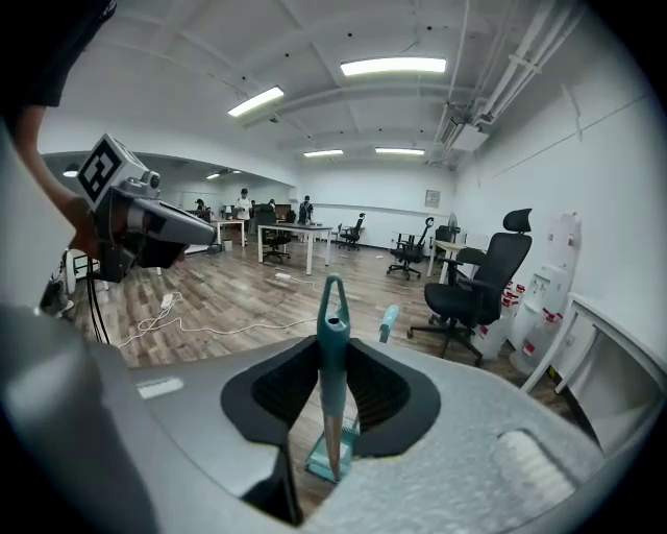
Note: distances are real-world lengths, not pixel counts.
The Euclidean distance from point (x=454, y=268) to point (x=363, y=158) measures 4.80 meters.
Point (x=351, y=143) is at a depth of 3.72 meters.
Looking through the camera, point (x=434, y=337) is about 1.21 meters away.
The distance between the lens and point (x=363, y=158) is 4.52 meters.
